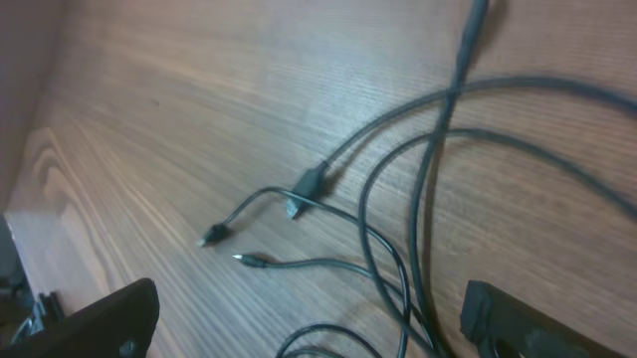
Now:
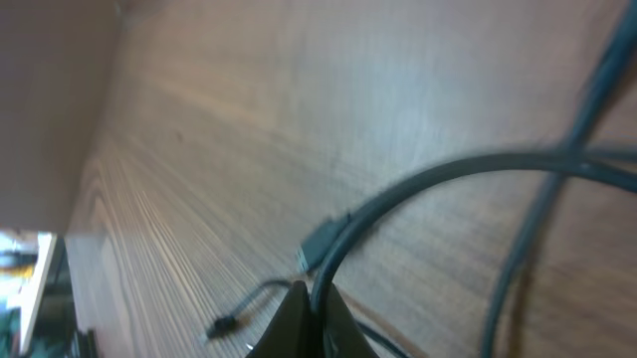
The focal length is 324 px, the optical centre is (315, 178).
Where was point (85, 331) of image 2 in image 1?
[47, 293]
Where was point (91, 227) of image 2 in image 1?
[44, 198]
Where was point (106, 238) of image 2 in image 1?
[68, 204]
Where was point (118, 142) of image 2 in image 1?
[76, 111]
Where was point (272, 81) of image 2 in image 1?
[249, 53]
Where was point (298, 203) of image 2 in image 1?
[275, 148]
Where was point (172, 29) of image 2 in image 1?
[138, 0]
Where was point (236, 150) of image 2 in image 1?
[217, 111]
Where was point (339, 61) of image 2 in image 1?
[308, 39]
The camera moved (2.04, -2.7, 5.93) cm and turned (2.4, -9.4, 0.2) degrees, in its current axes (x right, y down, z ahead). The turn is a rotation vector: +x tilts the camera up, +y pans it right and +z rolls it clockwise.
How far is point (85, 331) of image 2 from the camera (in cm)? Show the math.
In image 1: (47, 293)
Lens distortion: small
With the camera's turn undone = (47, 293) rotated by (-2.4, 9.4, -0.2) degrees = (124, 296)
Disparity in x = 124 - 85 = 39 px
Pixels from centre = 124 - 315 = -191 px
Depth = (focal length * move right - pixels from centre * move ahead) / disparity = (324 * 2.04 - (-191) * 5.93) / 39 = (660.96 - (-1132.63)) / 39 = 1793.59 / 39 = 46.0 cm
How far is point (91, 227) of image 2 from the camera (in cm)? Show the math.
In image 1: (44, 198)
Lens distortion: small
With the camera's turn undone = (44, 198) rotated by (-2.4, 9.4, -0.2) degrees = (123, 209)
Disparity in x = 123 - 91 = 32 px
Pixels from centre = 123 - 315 = -192 px
Depth = (focal length * move right - pixels from centre * move ahead) / disparity = (324 * 2.04 - (-192) * 5.93) / 32 = (660.96 - (-1138.56)) / 32 = 1799.52 / 32 = 56.2 cm
